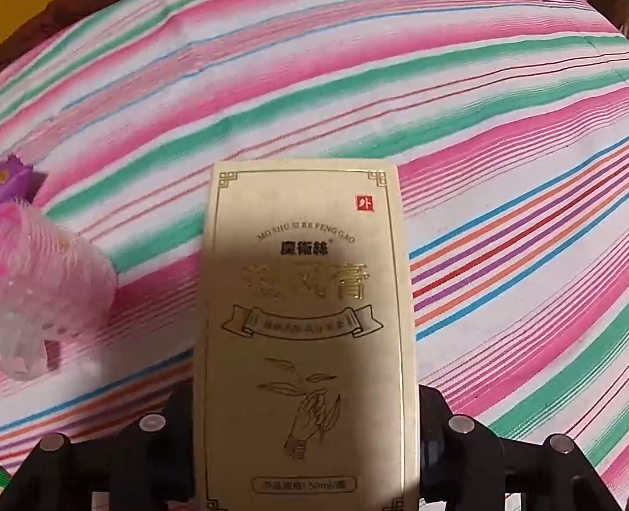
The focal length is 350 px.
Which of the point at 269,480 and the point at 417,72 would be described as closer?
the point at 269,480

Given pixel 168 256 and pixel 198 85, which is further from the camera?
pixel 198 85

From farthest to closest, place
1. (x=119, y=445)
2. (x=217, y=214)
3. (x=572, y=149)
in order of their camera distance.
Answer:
(x=572, y=149)
(x=217, y=214)
(x=119, y=445)

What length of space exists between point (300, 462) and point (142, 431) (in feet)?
0.127

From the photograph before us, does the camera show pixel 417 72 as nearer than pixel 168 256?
No

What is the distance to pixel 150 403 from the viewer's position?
6.05 inches

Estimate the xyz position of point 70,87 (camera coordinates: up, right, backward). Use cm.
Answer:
(15.3, -21.7, -23.5)

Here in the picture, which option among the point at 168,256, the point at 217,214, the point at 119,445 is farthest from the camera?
the point at 168,256

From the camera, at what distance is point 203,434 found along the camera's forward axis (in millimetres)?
73

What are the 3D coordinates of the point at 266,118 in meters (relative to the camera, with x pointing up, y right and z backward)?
(0.087, -0.030, -0.211)

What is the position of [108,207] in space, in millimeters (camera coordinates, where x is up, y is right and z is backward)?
(30, -128, -194)

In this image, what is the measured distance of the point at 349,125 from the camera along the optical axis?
208mm

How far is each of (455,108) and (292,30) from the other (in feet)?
0.464

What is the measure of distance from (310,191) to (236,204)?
20mm

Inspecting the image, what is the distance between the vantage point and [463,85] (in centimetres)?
22.0

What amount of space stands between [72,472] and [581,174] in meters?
0.302

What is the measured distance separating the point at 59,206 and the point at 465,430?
25.8cm

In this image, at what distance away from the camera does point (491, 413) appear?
14.7 centimetres

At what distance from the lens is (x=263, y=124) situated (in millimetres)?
210

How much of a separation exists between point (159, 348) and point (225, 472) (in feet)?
0.365

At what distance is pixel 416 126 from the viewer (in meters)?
0.207

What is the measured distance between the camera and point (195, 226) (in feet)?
0.612

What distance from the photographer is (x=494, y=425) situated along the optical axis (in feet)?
0.473
